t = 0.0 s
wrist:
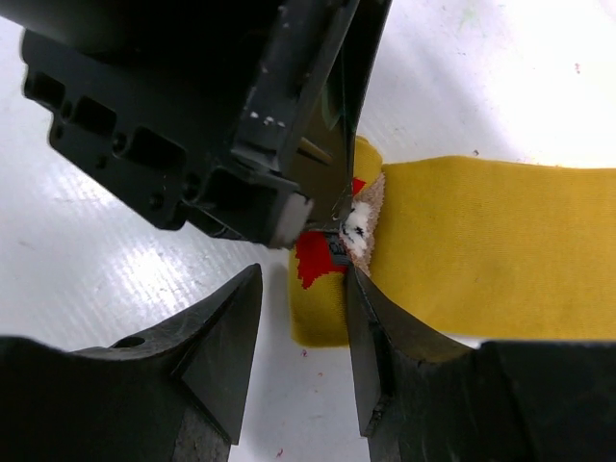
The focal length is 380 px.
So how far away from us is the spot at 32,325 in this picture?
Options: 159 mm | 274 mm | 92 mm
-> 159 mm
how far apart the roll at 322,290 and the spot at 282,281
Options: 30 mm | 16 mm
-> 30 mm
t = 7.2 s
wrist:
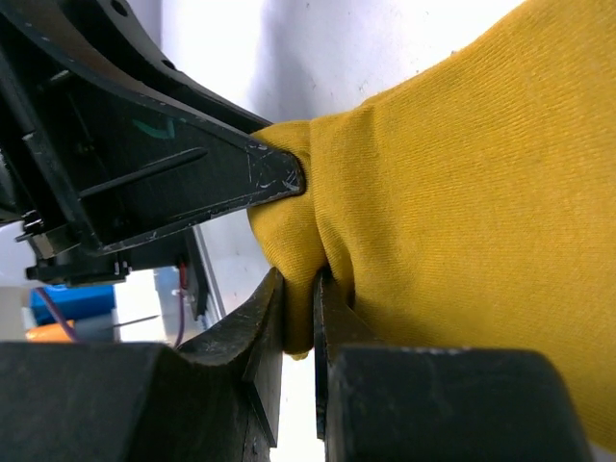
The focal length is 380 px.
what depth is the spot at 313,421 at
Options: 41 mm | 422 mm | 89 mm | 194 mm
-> 194 mm
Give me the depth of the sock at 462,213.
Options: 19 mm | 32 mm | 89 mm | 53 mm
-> 89 mm
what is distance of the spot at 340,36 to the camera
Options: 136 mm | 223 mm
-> 136 mm
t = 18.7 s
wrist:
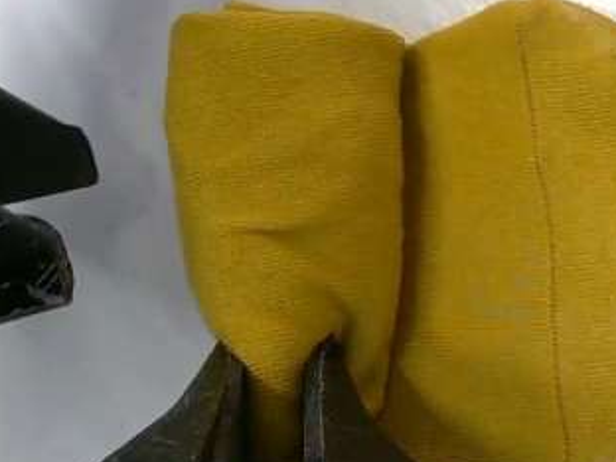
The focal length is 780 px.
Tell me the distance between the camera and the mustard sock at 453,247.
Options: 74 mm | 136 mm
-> 136 mm
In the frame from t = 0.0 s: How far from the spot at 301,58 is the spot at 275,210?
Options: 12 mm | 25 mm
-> 25 mm
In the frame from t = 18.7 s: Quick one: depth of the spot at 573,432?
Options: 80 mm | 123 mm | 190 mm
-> 123 mm
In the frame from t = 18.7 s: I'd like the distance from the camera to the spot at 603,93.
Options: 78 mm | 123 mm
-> 123 mm
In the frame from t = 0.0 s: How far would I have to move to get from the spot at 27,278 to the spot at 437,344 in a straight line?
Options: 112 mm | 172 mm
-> 172 mm
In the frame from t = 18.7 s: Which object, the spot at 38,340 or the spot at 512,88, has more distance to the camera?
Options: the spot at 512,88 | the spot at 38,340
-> the spot at 38,340
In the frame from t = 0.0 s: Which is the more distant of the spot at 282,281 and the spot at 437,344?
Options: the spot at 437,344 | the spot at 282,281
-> the spot at 282,281
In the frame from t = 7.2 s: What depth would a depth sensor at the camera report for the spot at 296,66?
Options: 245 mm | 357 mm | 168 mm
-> 168 mm
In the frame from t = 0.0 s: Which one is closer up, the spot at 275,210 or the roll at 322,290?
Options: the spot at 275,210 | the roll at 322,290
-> the spot at 275,210
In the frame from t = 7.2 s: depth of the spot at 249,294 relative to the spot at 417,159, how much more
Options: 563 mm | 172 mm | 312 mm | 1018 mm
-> 172 mm
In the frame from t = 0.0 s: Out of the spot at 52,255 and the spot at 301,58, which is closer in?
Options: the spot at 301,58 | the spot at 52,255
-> the spot at 301,58
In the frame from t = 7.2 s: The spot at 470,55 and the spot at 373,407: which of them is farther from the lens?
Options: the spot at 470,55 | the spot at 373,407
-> the spot at 470,55
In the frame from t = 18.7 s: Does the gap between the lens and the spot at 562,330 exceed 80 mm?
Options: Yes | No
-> Yes
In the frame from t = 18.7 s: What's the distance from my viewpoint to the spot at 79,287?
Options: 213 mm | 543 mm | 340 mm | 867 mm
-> 213 mm
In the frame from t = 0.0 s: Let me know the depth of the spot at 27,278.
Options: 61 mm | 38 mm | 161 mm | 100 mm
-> 161 mm
